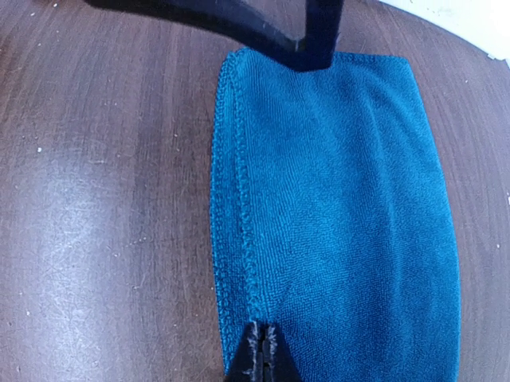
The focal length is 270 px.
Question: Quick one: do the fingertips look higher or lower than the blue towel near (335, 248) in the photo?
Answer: lower

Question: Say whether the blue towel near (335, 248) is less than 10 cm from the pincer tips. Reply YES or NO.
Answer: YES

